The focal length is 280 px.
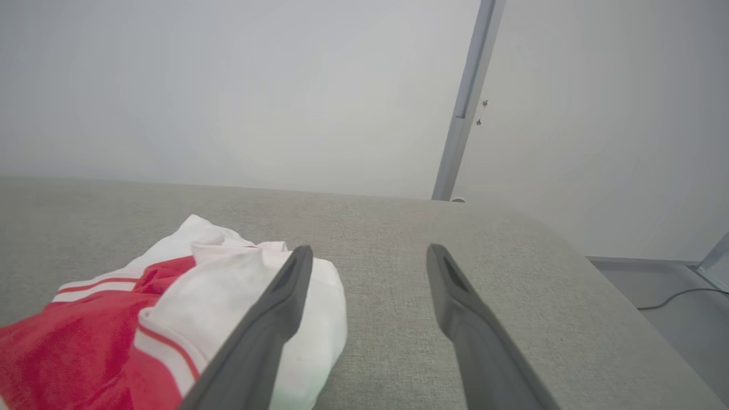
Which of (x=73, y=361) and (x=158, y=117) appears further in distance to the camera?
(x=158, y=117)

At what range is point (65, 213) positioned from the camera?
315 millimetres

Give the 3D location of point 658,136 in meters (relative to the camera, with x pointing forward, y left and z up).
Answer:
(0.564, -0.632, 0.143)

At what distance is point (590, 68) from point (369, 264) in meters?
0.55

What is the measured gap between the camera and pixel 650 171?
61.0 cm

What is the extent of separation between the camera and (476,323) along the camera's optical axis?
0.237 feet

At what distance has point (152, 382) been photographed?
0.11 meters

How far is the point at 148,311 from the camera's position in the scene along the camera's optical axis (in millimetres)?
107

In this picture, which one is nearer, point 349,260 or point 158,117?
point 349,260

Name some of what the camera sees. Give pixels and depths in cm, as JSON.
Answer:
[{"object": "pale wall", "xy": [228, 85], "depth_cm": 42.8}, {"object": "garment", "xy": [170, 307], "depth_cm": 10.6}, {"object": "grey post", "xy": [465, 102], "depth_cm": 50.1}]

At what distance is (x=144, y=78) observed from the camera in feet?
1.36

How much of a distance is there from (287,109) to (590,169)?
0.65m

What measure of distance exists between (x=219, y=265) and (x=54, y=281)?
0.23 metres

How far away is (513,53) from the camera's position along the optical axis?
0.47 metres

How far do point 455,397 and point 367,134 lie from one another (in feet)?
1.27

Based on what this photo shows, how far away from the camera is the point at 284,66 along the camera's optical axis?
0.42 metres

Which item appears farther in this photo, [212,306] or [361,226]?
[361,226]

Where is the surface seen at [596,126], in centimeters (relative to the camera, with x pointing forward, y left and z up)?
(54.4, -46.9, 15.6)
